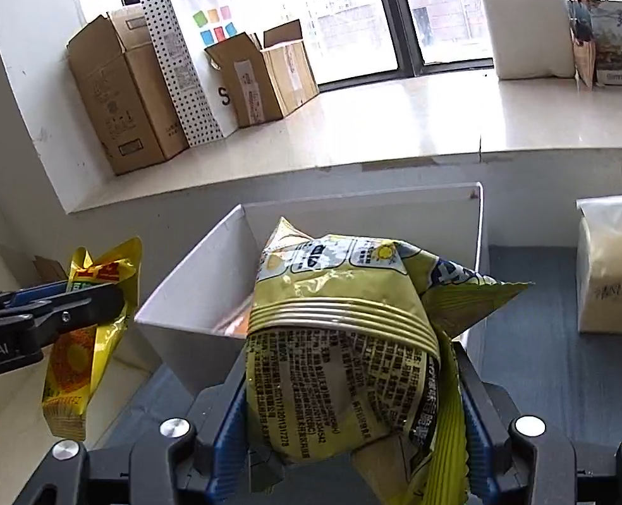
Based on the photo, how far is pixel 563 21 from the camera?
497 mm

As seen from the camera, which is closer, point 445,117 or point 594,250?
point 594,250

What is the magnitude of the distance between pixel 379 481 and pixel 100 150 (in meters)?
1.058

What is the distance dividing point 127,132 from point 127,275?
0.785 meters

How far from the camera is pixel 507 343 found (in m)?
0.321

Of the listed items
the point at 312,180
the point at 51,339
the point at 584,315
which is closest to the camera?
the point at 51,339

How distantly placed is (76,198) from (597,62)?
1.158 metres

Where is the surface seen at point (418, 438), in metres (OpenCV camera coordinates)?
(0.026, 0.048, 0.088)

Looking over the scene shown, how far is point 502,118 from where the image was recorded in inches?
17.78

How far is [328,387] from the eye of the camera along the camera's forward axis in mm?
89

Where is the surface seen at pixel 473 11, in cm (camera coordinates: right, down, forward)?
(36.9, -57.4, 73.2)

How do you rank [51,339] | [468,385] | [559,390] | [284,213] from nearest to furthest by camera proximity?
[468,385] → [51,339] → [559,390] → [284,213]

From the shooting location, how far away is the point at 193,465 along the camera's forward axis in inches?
2.74

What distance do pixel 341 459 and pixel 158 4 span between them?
0.886m

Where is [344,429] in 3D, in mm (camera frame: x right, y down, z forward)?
(8, 45, 91)

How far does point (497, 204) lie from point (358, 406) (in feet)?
1.261

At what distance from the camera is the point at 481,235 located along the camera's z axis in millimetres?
281

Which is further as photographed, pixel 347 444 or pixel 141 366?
pixel 141 366

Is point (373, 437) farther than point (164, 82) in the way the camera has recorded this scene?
No

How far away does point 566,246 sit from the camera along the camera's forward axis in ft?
1.284

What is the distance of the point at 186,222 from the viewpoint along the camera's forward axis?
0.641m

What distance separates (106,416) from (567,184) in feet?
3.280

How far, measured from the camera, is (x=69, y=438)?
175 millimetres
